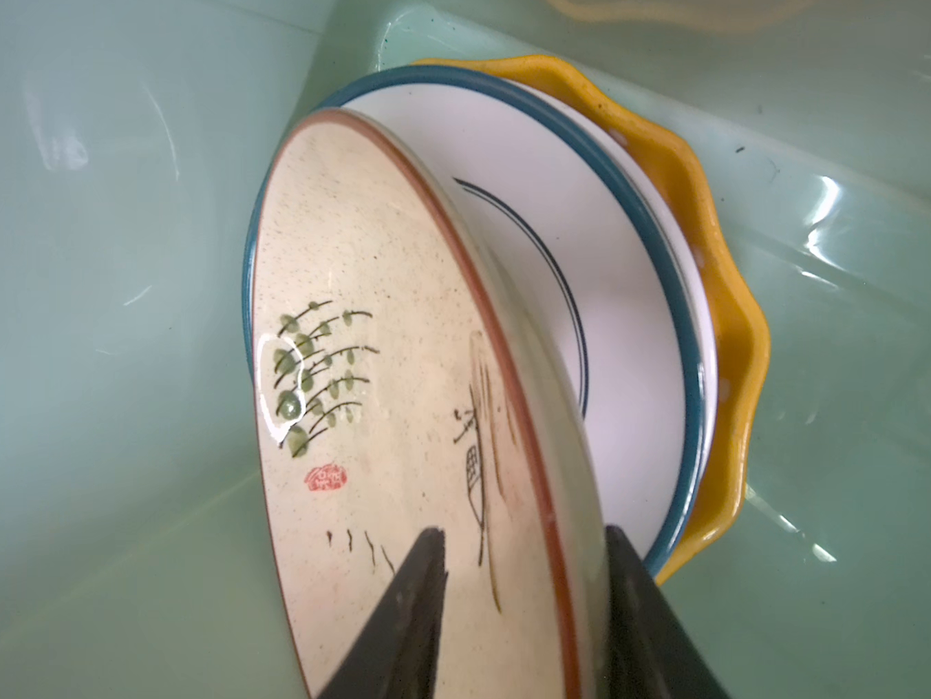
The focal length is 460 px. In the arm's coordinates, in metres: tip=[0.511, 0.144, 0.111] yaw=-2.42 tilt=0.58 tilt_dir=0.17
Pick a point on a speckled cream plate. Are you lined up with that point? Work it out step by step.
Speckled cream plate: at (386, 359)
Spot straight below the gripper: (512, 552)
Error right in the image ~ -0.070 m
Error up in the image ~ 0.016 m
Image right, in the arm's axes = (cos(yaw), sin(yaw)) = (cos(-2.42), sin(-2.42)) = (-0.751, -0.661)
Image up, in the arm's axes = (-sin(yaw), cos(yaw)) = (0.661, -0.751)
Move = error right * image right + error up * image up = -0.070 * (-0.751, -0.661) + 0.016 * (0.661, -0.751) = (0.063, 0.034) m
Target = tip + move = (0.511, 0.144) + (0.063, 0.034) = (0.574, 0.178) m
Length of the move = sqrt(0.063**2 + 0.034**2) = 0.072 m
Lined up (within 0.02 m)? 0.072 >= 0.02, so no
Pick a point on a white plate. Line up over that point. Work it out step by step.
White plate: at (565, 253)
Spot straight below the gripper: (512, 552)
Error right in the image ~ -0.003 m
Error up in the image ~ 0.054 m
Image right, in the arm's axes = (cos(yaw), sin(yaw)) = (cos(-2.42), sin(-2.42)) = (-0.751, -0.661)
Image up, in the arm's axes = (-sin(yaw), cos(yaw)) = (0.661, -0.751)
Move = error right * image right + error up * image up = -0.003 * (-0.751, -0.661) + 0.054 * (0.661, -0.751) = (0.038, -0.039) m
Target = tip + move = (0.511, 0.144) + (0.038, -0.039) = (0.549, 0.105) m
Length of the move = sqrt(0.038**2 + (-0.039)**2) = 0.054 m
Lined up to begin with (within 0.02 m)? 0.054 >= 0.02, so no
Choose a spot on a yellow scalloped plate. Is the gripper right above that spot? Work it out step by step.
Yellow scalloped plate: at (730, 294)
Spot straight below the gripper: (512, 552)
Error right in the image ~ 0.033 m
Error up in the image ~ 0.043 m
Image right, in the arm's axes = (cos(yaw), sin(yaw)) = (cos(-2.42), sin(-2.42)) = (-0.751, -0.661)
Image up, in the arm's axes = (-sin(yaw), cos(yaw)) = (0.661, -0.751)
Move = error right * image right + error up * image up = 0.033 * (-0.751, -0.661) + 0.043 * (0.661, -0.751) = (0.004, -0.054) m
Target = tip + move = (0.511, 0.144) + (0.004, -0.054) = (0.515, 0.090) m
Length of the move = sqrt(0.004**2 + (-0.054)**2) = 0.054 m
Lined up (within 0.02 m)? 0.054 >= 0.02, so no
